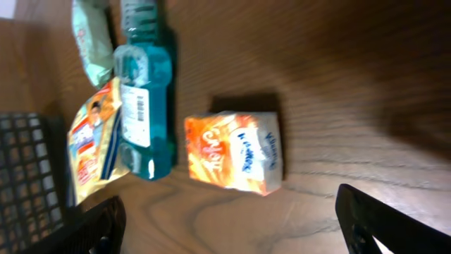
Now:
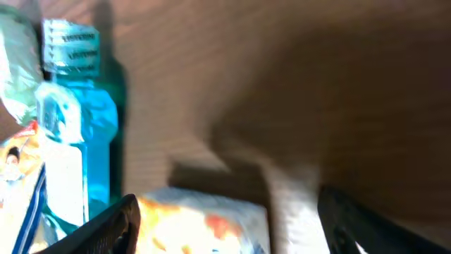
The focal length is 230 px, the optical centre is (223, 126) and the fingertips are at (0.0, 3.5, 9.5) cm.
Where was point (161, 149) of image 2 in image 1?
[203, 88]
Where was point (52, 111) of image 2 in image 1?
[128, 63]
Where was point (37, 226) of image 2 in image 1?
[116, 155]
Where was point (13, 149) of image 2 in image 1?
[95, 103]
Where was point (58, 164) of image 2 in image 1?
[132, 102]
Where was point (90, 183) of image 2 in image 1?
[153, 119]
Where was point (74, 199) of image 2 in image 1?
[143, 128]
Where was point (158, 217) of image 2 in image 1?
[204, 125]
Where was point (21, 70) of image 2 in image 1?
[99, 43]
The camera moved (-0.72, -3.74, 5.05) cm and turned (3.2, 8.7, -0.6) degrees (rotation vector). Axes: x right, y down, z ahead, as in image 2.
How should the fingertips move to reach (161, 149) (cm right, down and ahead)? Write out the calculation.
In image 1: (203, 88)
Lens distortion: small
With the camera's turn undone = (203, 88) rotated by (-3.2, -8.7, 0.6) degrees = (168, 100)
Shift in y = 100 - 149 = -49 px
Pixels from centre = 100 - 126 = -26 px
Depth = (focal length * move down - pixels from centre * move ahead) / shift = (230 * (-3.74) - (-26) * 5.05) / (-49) = (-860.2 - (-131.3)) / (-49) = -728.9 / (-49) = 14.9 cm
Right of the camera = (x - centre x) * depth / focal length = (161 - 223) * 14.9 / 230 = -4.0 cm
Down from the camera = (y - centre y) * depth / focal length = (149 - 126) * 14.9 / 230 = 1.5 cm
From the fingertips = (right, down, depth) - fingertips = (-4.0, 1.5, 14.9) - (0.0, 3.5, 9.5) = (-4.0, -2.0, 5.4) cm
If I closed now, would that point be between the fingertips? no
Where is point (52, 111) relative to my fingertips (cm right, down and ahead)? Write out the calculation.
In image 1: (128, 63)
Lens distortion: small
With the camera's turn undone = (128, 63) rotated by (-3.2, -8.7, 0.6) degrees = (86, 71)
Shift in y = 71 - 111 = -40 px
Pixels from centre = 71 - 126 = -55 px
Depth = (focal length * move down - pixels from centre * move ahead) / shift = (230 * (-3.74) - (-55) * 5.05) / (-40) = (-860.2 - (-277.75)) / (-40) = -582.45 / (-40) = 14.6 cm
Right of the camera ~ -11.0 cm
Down from the camera ~ -0.9 cm
From the fingertips = (right, down, depth) - fingertips = (-11.0, -0.9, 14.6) - (0.0, 3.5, 9.5) = (-11.0, -4.4, 5.1) cm
If I closed now, would that point be between the fingertips? no
